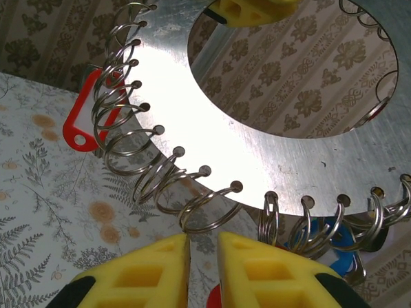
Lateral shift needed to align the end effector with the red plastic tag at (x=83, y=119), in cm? left 6.3 cm
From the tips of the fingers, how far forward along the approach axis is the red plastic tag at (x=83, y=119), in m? 0.065 m
